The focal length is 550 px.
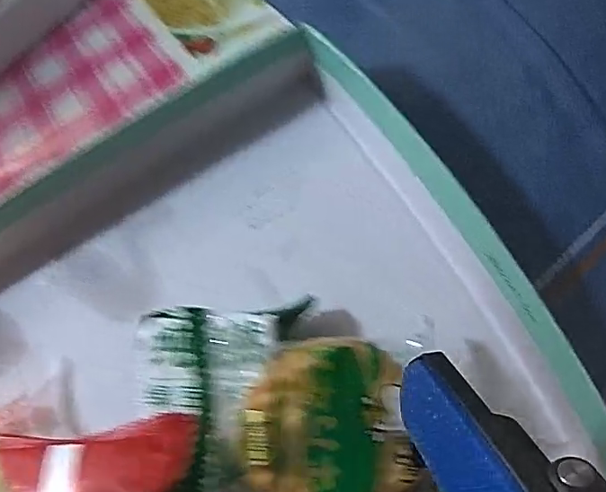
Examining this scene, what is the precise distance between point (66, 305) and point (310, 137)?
4.31 inches

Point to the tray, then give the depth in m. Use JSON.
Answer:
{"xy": [262, 218], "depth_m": 0.195}

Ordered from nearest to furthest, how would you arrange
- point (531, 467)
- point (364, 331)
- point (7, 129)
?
1. point (531, 467)
2. point (364, 331)
3. point (7, 129)

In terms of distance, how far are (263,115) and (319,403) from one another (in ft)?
0.379

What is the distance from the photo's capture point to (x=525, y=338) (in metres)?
0.174

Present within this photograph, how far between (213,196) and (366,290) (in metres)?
0.064

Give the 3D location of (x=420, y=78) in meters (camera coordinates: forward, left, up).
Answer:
(0.213, -0.049, 0.065)

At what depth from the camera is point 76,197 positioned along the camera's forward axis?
0.186 m

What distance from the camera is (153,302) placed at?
0.187 meters

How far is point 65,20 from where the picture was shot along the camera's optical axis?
0.228 metres

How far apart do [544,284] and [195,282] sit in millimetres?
126

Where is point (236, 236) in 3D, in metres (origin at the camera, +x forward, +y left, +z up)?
(0.193, 0.023, 0.003)

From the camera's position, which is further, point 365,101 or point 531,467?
point 365,101

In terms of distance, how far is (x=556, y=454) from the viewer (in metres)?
0.169

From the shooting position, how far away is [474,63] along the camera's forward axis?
0.703 feet

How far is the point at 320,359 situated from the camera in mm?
137

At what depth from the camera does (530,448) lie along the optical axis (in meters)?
0.083

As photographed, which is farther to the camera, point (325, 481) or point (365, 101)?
point (365, 101)
